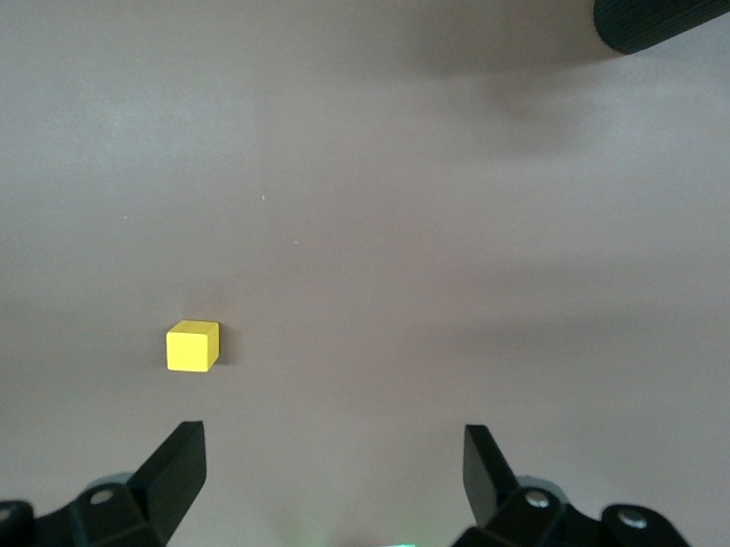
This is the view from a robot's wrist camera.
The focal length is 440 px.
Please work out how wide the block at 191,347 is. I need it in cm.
That'd be about 6.4 centimeters.
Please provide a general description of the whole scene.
A small yellow cube rests on a plain greyish surface, left of centre. Two black gripper fingers extend into view from the bottom edge, and part of a dark, ribbed, rounded object appears in the top right corner. Soft shadows fall across the otherwise mostly bare surface.
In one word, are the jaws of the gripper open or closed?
Open
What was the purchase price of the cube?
The photo cannot show that.
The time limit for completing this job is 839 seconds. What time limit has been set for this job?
839 seconds
